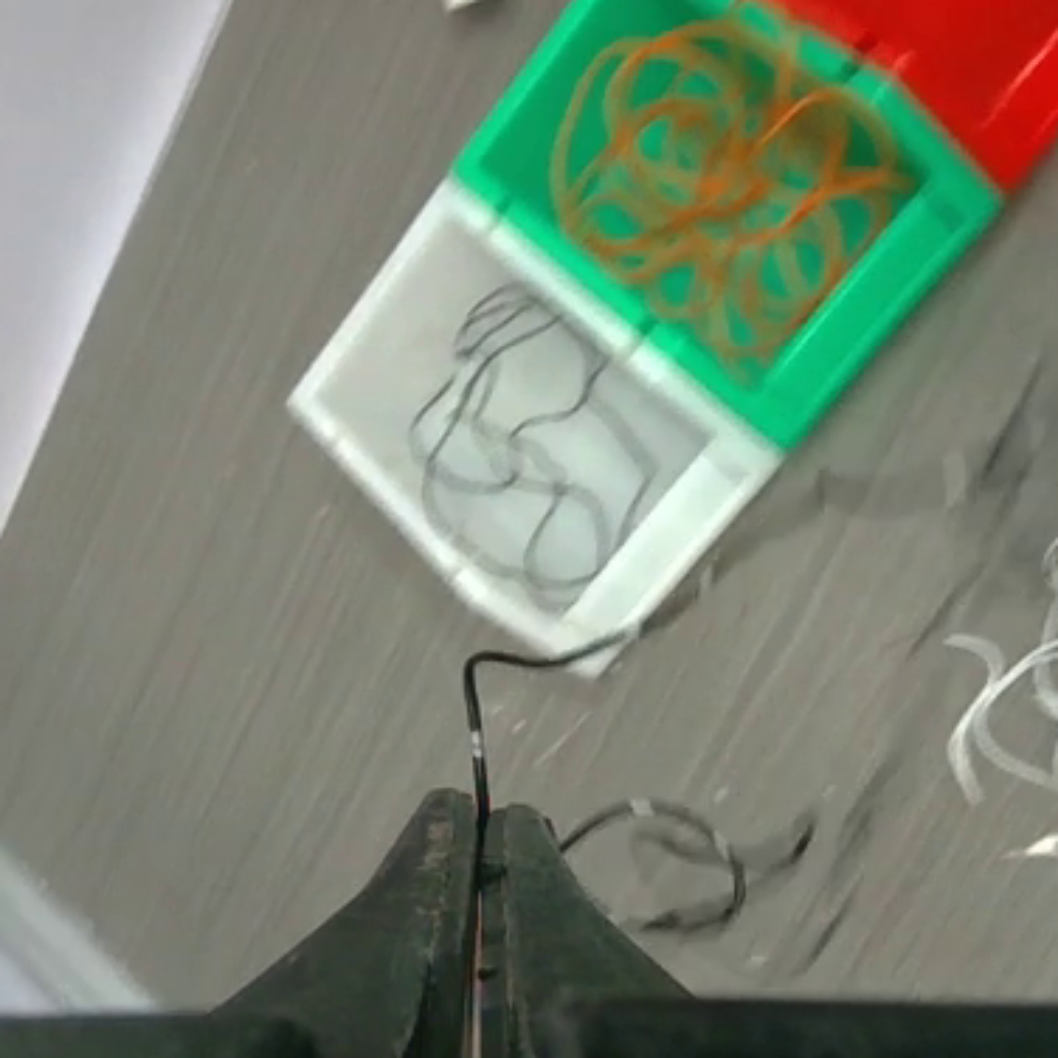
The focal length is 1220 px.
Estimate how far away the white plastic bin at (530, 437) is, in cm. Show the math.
True size ~ 18.6 cm
Opposite edges: (356, 305), (682, 578)
Apparent size = sqrt((682 - 356)**2 + (578 - 305)**2) = 425 px
Distance from the camera = focal length * true size / apparent size = 1220 * 18.6 / 425 = 53.4 cm
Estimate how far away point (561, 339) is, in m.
0.555
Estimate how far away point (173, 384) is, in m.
0.697
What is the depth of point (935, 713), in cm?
47.1
